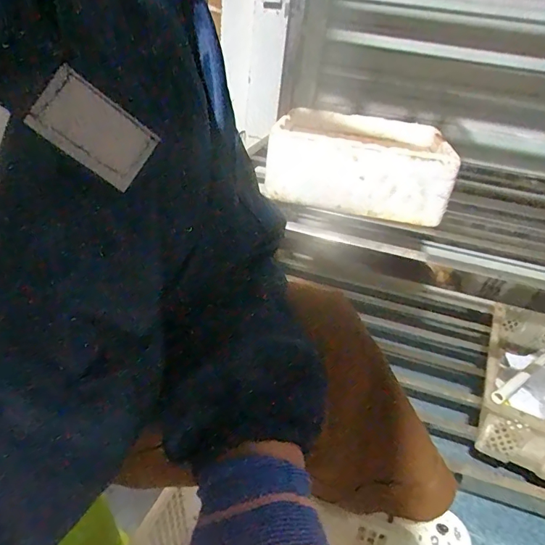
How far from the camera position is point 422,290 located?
1.285 meters

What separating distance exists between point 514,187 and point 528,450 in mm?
563

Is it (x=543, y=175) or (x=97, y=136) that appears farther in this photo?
(x=543, y=175)

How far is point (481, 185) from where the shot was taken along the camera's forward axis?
1.026m

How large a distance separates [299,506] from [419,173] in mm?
539

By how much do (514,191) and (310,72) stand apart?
607 mm

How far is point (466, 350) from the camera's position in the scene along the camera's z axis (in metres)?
1.106

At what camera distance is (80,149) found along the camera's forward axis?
15.6 cm

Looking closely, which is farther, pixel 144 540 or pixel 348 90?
pixel 348 90

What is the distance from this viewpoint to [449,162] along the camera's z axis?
652mm

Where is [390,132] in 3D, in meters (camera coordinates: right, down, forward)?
(0.233, -0.275, 0.868)

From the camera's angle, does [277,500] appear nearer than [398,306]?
Yes

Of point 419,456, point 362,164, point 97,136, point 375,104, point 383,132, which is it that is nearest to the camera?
point 97,136

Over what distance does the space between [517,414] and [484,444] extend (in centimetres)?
12.1

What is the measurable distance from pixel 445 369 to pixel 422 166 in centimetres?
64.0

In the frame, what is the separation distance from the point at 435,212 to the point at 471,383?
543 millimetres

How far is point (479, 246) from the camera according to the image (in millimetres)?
693

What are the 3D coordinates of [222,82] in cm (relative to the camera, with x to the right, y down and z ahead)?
(-3.0, -11.2, 26.0)

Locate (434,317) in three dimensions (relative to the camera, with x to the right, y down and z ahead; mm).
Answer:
(450, 126, 1228)

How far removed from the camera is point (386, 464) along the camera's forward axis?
1.675 feet

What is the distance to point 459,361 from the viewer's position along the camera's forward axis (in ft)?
3.615

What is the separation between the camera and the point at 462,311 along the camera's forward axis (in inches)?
48.24

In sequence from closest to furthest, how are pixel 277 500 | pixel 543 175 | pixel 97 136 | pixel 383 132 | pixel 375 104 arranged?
pixel 97 136 < pixel 277 500 < pixel 383 132 < pixel 543 175 < pixel 375 104
